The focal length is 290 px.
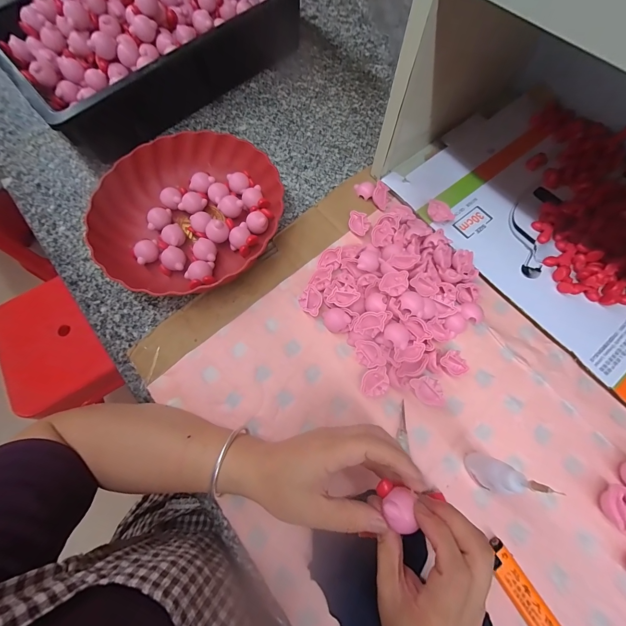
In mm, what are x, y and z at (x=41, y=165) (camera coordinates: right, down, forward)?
(-420, -228, 441)

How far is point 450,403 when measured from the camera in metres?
0.326

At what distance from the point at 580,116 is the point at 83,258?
0.738 m

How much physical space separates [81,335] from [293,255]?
546 mm

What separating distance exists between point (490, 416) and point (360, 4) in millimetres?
757

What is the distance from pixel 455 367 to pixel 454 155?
0.298 m

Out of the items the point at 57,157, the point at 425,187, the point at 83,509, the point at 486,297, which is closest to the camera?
the point at 83,509

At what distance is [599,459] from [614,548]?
0.076 meters

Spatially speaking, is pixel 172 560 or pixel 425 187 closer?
pixel 172 560

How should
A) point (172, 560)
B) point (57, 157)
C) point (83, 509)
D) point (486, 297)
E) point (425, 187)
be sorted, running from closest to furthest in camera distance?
point (172, 560) → point (83, 509) → point (486, 297) → point (425, 187) → point (57, 157)

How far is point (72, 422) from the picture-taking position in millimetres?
270

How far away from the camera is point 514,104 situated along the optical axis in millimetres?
440

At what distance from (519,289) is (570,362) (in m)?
0.096

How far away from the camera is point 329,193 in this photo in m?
0.422

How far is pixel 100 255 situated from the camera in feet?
1.130

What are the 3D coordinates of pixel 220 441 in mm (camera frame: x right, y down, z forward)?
(-81, 111, 259)

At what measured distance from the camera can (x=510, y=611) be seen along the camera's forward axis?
270mm

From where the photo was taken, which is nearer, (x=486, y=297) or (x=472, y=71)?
(x=486, y=297)

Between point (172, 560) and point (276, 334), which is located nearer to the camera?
point (172, 560)

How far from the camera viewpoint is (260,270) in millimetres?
385

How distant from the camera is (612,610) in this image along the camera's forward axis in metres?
0.273

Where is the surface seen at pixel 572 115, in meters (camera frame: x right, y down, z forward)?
(0.373, -0.285, 0.420)

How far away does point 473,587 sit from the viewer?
191 millimetres
